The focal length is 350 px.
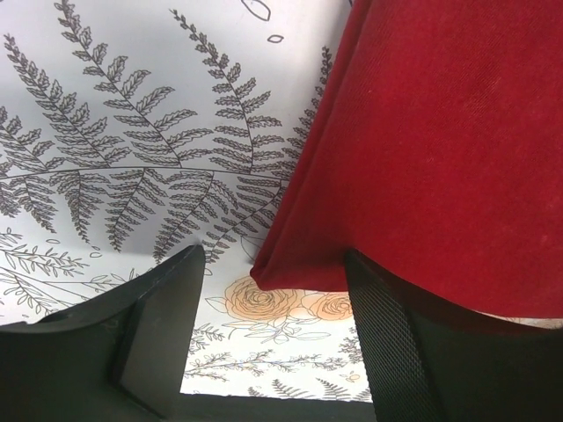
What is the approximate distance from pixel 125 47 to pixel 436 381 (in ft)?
0.366

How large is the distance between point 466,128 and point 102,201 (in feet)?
0.433

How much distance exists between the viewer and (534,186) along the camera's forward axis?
0.131 meters

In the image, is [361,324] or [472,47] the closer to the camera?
[472,47]

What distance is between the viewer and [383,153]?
0.382 ft

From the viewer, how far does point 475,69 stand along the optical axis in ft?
0.329

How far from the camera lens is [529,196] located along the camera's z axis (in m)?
0.133

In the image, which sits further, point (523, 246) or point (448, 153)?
point (523, 246)

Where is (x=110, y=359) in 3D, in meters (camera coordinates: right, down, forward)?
(-0.033, 0.029, 0.069)

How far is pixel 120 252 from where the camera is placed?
0.147m

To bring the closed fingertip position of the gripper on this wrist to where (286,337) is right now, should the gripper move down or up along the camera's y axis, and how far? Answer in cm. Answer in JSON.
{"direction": "down", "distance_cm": 5.4}

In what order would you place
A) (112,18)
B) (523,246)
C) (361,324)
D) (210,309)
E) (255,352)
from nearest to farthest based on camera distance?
1. (112,18)
2. (361,324)
3. (523,246)
4. (210,309)
5. (255,352)

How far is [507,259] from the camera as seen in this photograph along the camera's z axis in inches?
6.01

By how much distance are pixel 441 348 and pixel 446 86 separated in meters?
0.078

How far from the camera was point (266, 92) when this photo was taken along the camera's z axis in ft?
0.354

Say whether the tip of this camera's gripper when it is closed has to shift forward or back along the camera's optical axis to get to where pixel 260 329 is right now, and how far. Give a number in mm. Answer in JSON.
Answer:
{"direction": "forward", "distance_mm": 44}

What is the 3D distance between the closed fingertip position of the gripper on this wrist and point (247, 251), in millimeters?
11

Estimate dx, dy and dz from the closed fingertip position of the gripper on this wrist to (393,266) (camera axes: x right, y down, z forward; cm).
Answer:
(5.4, 0.5, 0.3)

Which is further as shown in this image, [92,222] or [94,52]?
[92,222]

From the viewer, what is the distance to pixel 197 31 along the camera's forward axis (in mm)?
95

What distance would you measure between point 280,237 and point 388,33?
0.080m

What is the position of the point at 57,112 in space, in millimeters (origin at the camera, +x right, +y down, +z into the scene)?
(-68, -32, 106)

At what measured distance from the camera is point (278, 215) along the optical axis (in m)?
0.136

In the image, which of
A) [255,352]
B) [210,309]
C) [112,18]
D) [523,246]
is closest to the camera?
[112,18]

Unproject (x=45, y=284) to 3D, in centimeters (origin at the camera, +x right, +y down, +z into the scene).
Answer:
(-10.5, 3.2, 15.6)

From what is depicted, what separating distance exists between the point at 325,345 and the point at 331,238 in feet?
0.328

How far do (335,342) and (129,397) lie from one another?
153mm
